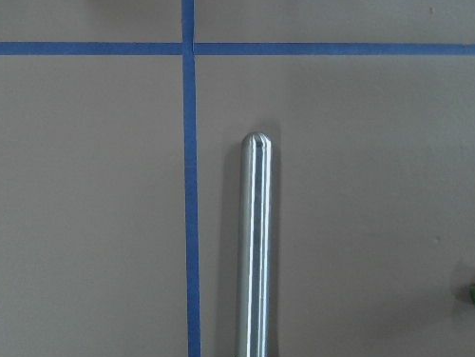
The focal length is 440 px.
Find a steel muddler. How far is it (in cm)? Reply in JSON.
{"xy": [254, 245], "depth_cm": 34.3}
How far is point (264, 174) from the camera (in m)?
0.34
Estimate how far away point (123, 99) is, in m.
0.34
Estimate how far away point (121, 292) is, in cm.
34.2
